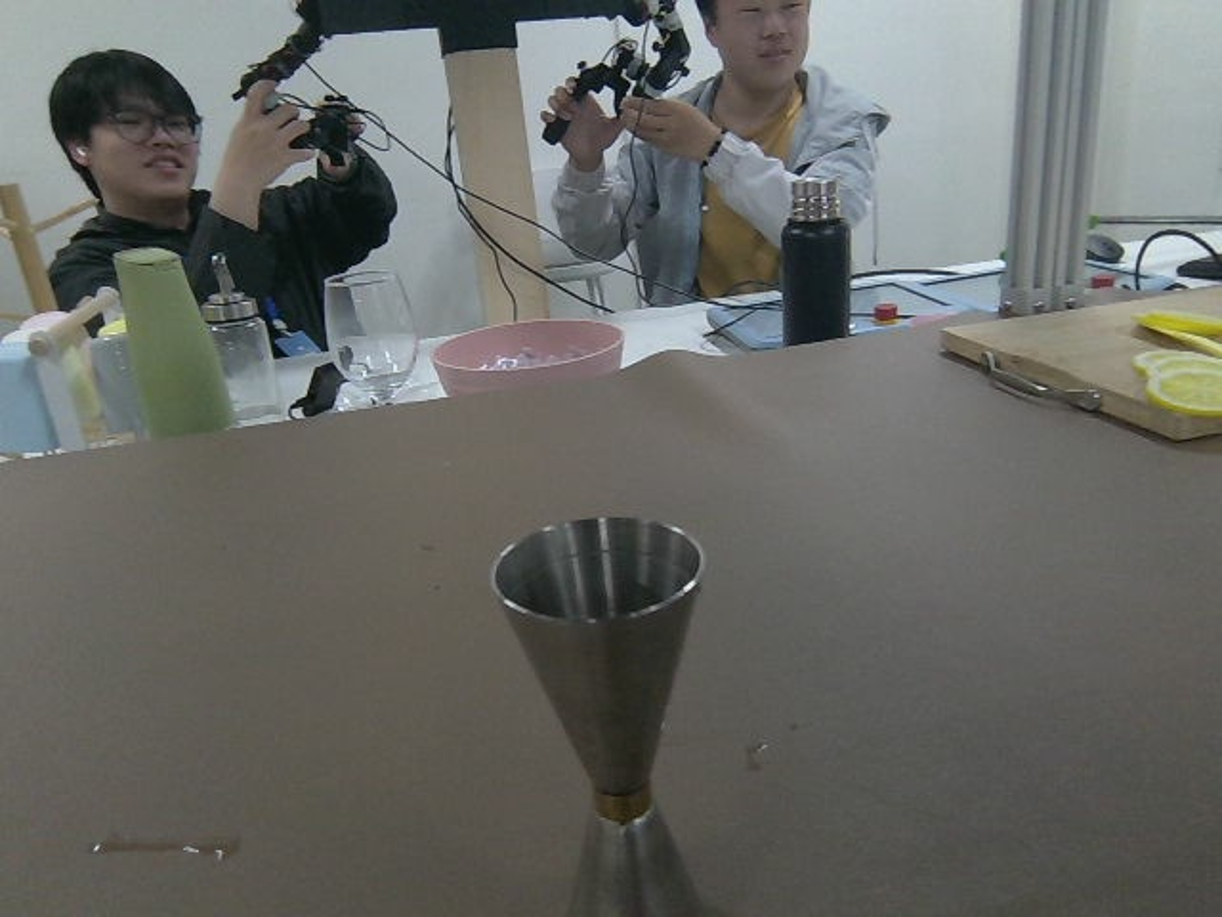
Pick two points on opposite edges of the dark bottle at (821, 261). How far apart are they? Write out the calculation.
Actual size ≈ 6.9 cm
Opposite edges: (781, 261), (850, 261)
Size in pixels = 850 - 781 = 69 px
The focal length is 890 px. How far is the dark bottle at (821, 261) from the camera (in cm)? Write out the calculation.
Depth = focal length × actual size / size in pixels = 890 × 6.9 / 69 = 89.0 cm
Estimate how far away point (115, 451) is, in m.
0.667
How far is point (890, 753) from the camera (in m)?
0.299
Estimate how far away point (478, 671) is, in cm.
36.5
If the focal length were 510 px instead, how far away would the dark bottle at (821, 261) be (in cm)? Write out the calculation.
Depth = focal length × actual size / size in pixels = 510 × 6.9 / 69 = 51.0 cm
